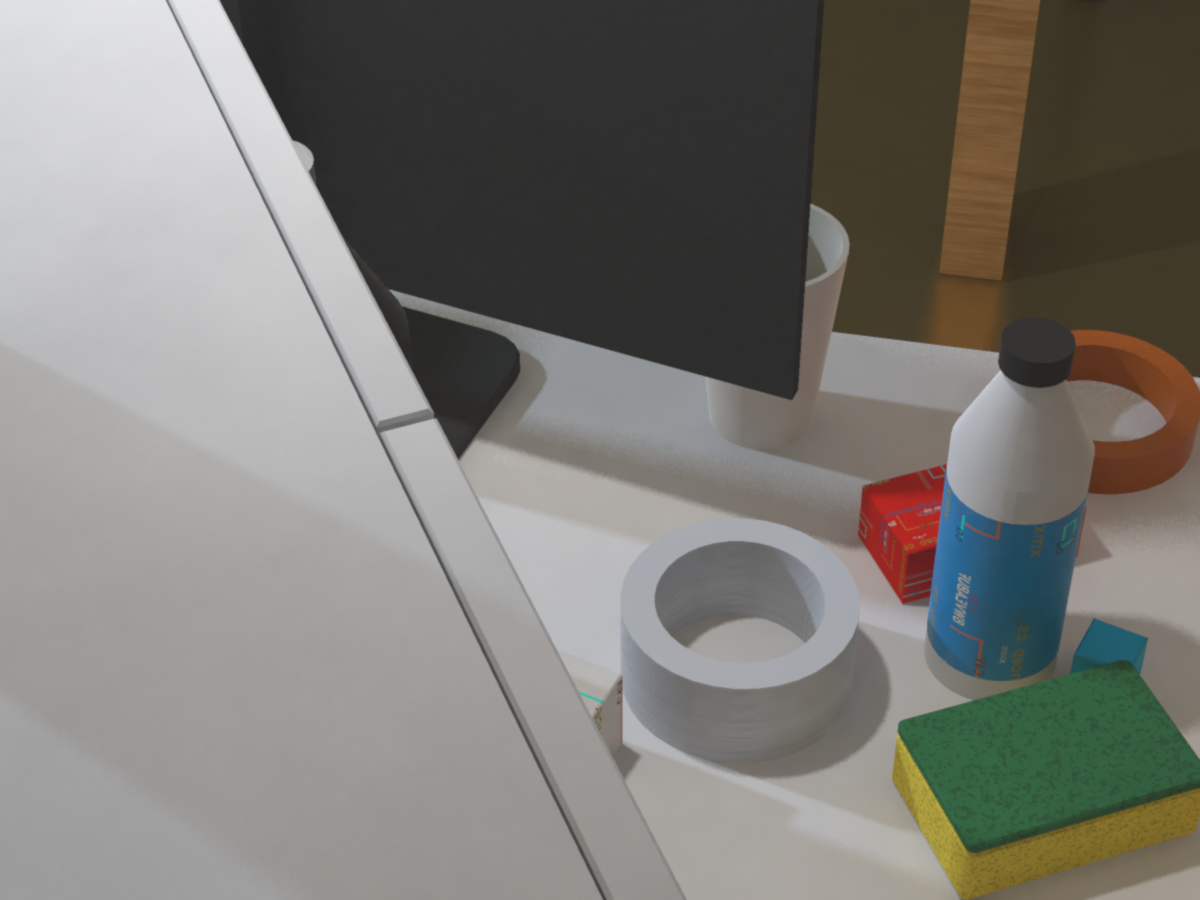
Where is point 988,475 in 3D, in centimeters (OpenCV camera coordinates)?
(16.2, 1.1, 95.4)

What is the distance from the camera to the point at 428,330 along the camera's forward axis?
4.020ft

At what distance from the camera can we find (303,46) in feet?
3.400

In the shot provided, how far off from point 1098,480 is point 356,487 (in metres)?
0.687

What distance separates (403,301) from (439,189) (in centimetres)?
21.1

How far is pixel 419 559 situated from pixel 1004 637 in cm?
55.6

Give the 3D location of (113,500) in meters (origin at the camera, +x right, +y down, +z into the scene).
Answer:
(-0.109, 0.011, 0.515)

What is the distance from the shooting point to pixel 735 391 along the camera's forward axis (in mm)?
1142

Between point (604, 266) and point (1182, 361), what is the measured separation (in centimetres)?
159.9

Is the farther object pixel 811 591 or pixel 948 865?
pixel 811 591

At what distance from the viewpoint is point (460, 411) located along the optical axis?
1.175m

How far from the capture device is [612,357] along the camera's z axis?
48.15 inches

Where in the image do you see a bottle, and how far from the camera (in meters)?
[1010,520], 0.962 meters

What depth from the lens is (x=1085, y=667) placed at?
1027 mm

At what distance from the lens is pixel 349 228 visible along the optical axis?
3.596ft

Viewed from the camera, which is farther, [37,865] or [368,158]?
[368,158]

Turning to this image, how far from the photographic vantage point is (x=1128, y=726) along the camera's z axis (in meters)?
0.977

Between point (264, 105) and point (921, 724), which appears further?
point (921, 724)
